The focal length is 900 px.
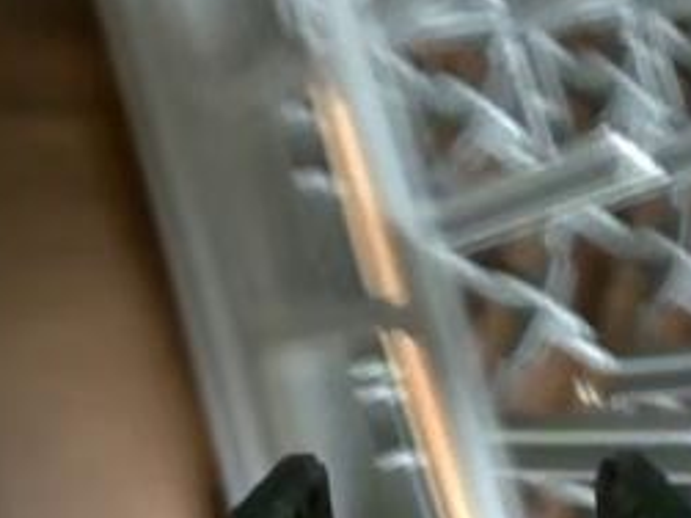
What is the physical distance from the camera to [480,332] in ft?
0.75

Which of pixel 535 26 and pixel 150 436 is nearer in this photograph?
pixel 150 436

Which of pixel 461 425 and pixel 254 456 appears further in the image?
pixel 254 456

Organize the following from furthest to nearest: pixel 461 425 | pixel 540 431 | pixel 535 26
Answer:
pixel 535 26 > pixel 540 431 > pixel 461 425

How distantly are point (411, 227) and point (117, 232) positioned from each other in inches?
3.99

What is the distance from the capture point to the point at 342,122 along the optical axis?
0.393 ft

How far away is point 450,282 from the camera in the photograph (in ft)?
0.40

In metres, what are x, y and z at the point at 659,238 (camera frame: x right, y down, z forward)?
(0.094, -0.006, 0.259)

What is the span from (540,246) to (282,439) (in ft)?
0.38

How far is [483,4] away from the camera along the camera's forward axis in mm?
240

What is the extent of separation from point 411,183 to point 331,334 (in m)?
0.04

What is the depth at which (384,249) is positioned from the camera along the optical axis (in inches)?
4.74

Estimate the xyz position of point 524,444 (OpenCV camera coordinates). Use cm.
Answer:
(3.9, 4.0, 19.2)

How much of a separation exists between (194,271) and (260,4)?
0.163 ft

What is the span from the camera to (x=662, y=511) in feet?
0.25

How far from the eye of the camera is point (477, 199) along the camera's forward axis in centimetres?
18.2

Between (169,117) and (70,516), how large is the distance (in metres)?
0.08

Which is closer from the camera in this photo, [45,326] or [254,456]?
[254,456]

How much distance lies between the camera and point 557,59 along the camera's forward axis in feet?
0.83

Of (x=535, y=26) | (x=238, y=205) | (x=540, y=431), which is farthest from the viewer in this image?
(x=535, y=26)

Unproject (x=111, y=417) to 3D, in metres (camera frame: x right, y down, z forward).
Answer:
(-0.048, 0.032, 0.197)

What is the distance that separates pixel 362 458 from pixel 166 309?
7.2 cm

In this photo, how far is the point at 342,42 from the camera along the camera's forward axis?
0.12m
